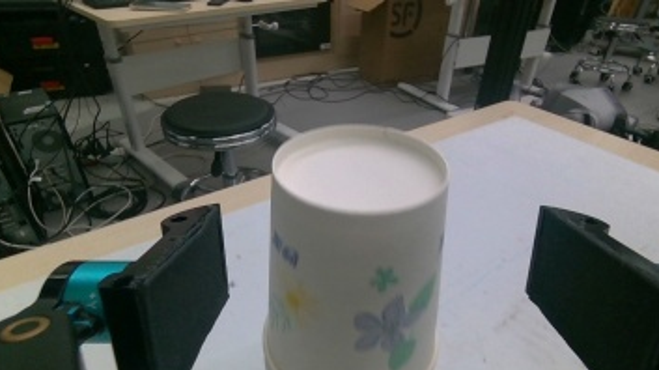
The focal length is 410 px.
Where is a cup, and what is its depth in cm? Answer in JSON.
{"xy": [359, 174], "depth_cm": 11.4}
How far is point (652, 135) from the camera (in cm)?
166.3
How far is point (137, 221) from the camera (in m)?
0.414
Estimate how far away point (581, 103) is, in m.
1.797
